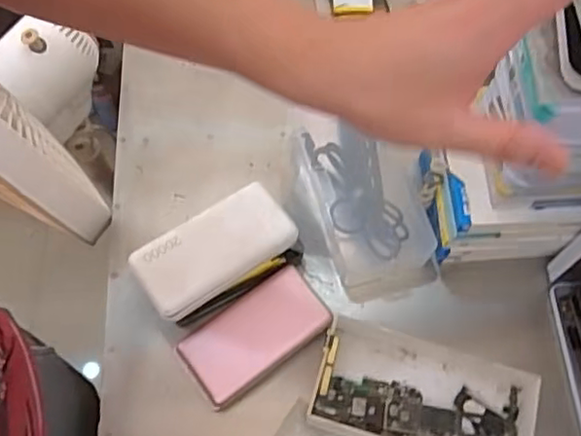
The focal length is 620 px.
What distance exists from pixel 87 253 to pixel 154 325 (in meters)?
1.06

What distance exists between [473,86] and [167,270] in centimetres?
31.7

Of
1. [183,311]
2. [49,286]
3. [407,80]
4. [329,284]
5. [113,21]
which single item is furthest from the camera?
[49,286]

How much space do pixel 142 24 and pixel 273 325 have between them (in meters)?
0.29

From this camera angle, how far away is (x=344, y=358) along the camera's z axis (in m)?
0.55

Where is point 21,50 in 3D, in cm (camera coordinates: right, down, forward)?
(-25.7, -16.1, 59.5)

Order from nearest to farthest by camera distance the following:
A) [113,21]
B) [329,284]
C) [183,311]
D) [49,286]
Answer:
1. [113,21]
2. [183,311]
3. [329,284]
4. [49,286]

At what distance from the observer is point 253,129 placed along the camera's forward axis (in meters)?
0.65

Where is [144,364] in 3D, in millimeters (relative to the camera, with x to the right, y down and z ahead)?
(-130, 130, 551)

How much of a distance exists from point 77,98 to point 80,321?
98.7 cm

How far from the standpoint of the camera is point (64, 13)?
0.35 metres

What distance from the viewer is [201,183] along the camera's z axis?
62.3 cm

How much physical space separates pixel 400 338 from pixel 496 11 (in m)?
0.34

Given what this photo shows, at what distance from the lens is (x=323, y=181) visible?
594 mm

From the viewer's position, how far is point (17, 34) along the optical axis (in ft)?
1.93

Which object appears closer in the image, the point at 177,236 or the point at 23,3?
the point at 23,3

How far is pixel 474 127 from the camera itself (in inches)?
11.33

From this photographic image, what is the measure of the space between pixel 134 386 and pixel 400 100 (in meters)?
0.38

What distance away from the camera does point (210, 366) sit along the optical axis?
52.9 centimetres

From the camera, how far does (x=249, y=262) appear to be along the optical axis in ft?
1.72

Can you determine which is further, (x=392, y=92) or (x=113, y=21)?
(x=113, y=21)

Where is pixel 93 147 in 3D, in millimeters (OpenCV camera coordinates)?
(-230, -82, 725)

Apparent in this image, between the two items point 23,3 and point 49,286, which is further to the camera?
point 49,286
